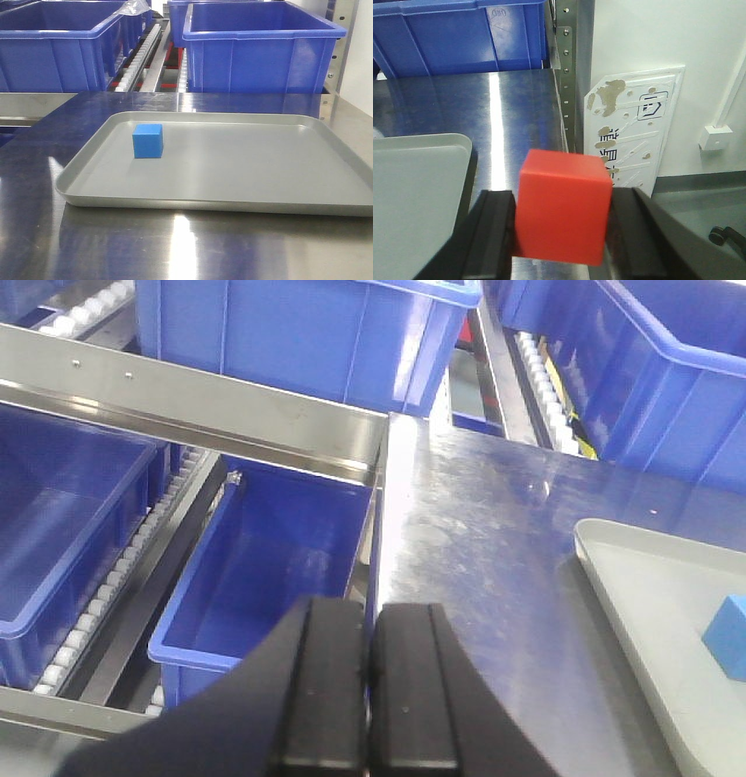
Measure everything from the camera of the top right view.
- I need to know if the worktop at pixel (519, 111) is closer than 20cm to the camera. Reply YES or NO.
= NO
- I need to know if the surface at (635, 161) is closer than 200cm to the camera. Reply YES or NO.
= YES
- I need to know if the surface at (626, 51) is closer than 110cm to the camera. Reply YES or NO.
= YES
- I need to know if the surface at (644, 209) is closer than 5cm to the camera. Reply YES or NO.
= NO
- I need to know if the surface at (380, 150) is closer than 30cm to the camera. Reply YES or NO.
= NO
